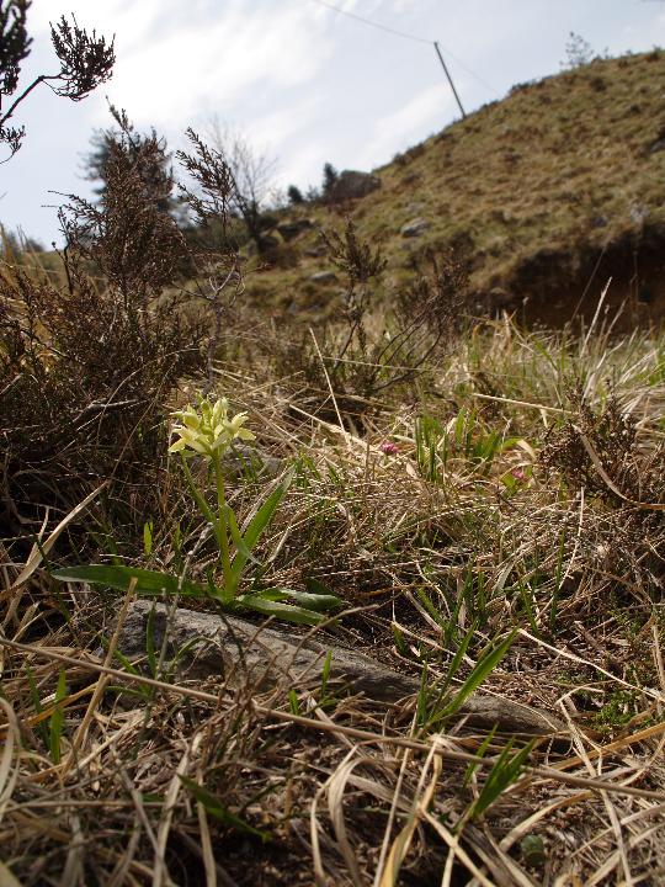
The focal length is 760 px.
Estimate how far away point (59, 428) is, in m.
0.599
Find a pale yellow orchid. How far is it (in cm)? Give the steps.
Position in the image: (208, 429)
Opposite edges: (171, 433), (245, 421)
Span in the image = √((245 - 171)² + (433 - 421)²) = 75 px
True span ≈ 4.8 cm
Distance = focal length · true span / span in the image = 760 · 4.8 / 75 = 48.6 cm
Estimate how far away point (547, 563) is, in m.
0.606
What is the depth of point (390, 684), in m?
0.468
